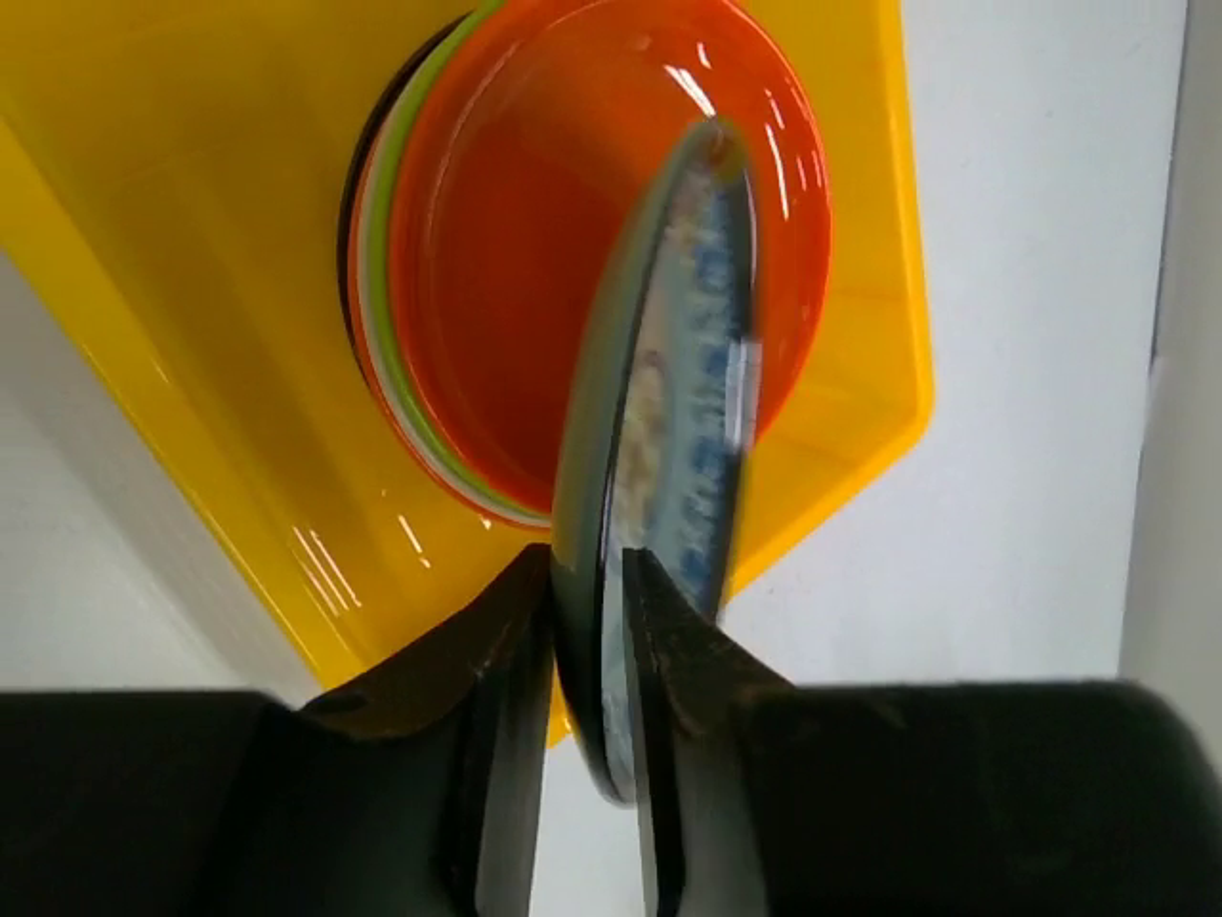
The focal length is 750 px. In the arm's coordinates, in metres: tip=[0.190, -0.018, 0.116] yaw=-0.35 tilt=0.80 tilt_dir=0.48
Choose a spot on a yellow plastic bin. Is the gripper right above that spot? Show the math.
Yellow plastic bin: at (180, 132)
Spot straight below the gripper: (464, 471)
Offset right in the image ≈ -0.046 m
Offset up in the image ≈ 0.083 m
Image right, in the arm's axes = (cos(yaw), sin(yaw)) = (cos(-0.35), sin(-0.35)) = (0.939, -0.343)
Image up, in the arm's axes = (-sin(yaw), cos(yaw)) = (0.343, 0.939)
Move = offset right · image right + offset up · image up = -0.046 · (0.939, -0.343) + 0.083 · (0.343, 0.939) = (-0.015, 0.094) m
Goal = tip + move = (0.190, -0.018) + (-0.015, 0.094) = (0.175, 0.076) m
Length of the move = √((-0.015)² + 0.094²) = 0.095 m
Lined up (within 0.02 m)? 0.095 ≥ 0.02, so no
